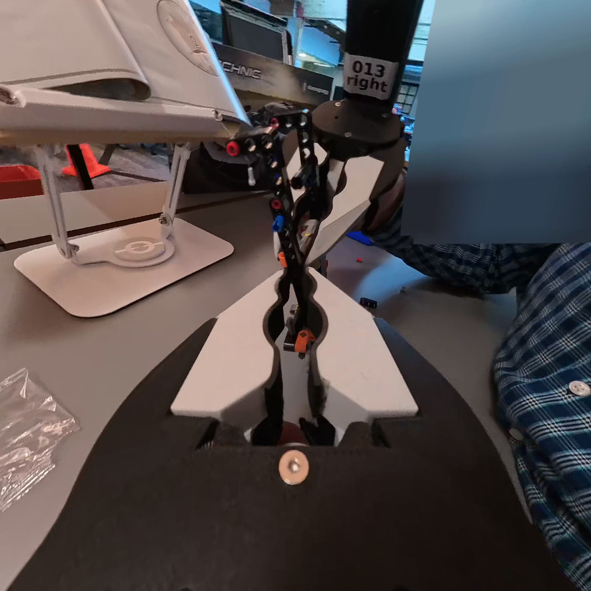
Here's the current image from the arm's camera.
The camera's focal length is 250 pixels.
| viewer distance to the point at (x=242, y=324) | 9 cm. |
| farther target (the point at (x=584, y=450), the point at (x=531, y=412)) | The point at (x=531, y=412). |
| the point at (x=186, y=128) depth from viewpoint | 28 cm. |
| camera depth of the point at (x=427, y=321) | 35 cm. |
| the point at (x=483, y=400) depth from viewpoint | 26 cm. |
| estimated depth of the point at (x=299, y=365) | 25 cm. |
